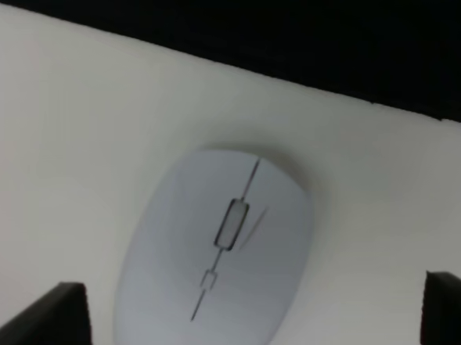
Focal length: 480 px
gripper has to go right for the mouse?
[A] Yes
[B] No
B
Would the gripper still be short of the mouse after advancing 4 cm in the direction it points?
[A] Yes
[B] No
A
